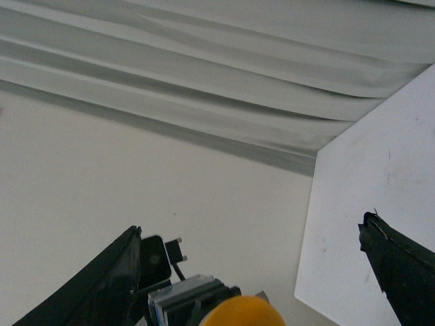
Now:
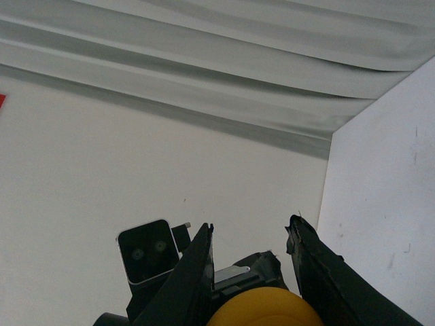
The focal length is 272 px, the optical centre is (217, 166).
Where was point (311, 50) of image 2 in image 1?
[295, 77]
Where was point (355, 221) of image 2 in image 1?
[337, 235]
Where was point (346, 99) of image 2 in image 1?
[329, 121]
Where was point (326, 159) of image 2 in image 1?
[311, 176]
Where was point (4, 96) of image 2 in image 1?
[1, 109]
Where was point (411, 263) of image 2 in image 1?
hidden
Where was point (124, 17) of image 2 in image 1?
[122, 43]
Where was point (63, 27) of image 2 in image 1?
[64, 48]
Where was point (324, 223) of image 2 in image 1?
[309, 238]
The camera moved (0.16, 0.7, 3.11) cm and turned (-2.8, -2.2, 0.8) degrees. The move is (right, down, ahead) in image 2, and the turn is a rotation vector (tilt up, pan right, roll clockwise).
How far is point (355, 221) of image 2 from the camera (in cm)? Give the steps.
Same point in image 1: (337, 235)
Lens distortion: small
With the camera's turn undone = (337, 235) rotated by (2.8, 2.2, -0.8) degrees = (349, 220)
Shift in x = 349 − 355 = -6 px, too small to triangulate
Estimated depth ≈ 61.7 cm
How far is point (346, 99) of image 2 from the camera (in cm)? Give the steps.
Same point in image 1: (329, 121)
Lens distortion: small
With the camera's turn undone = (329, 121) rotated by (2.8, 2.2, -0.8) degrees = (342, 105)
Shift in y = 105 − 99 = 6 px, too small to triangulate
Estimated depth ≈ 64.0 cm
